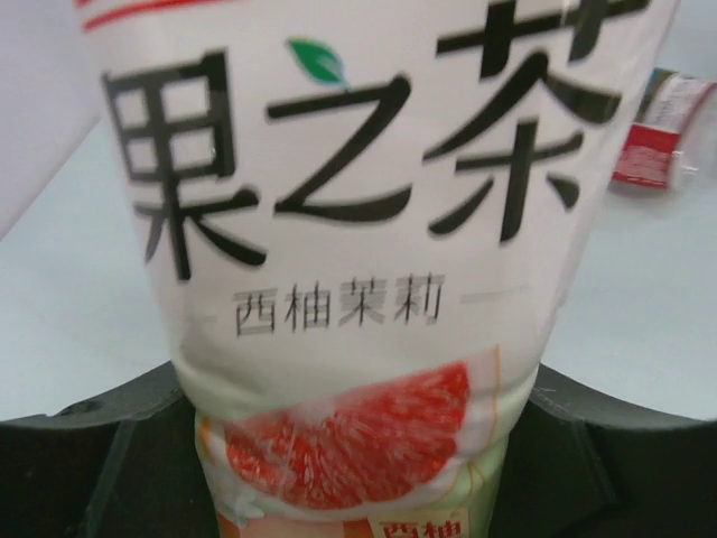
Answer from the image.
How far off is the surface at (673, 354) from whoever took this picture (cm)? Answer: 26.4 centimetres
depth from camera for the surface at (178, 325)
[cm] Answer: 7.3 centimetres
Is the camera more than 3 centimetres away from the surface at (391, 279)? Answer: yes
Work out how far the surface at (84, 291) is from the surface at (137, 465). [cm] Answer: 44.0 centimetres
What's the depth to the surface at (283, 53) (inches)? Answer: 2.1 inches
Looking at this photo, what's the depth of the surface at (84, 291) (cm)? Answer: 43.3 centimetres
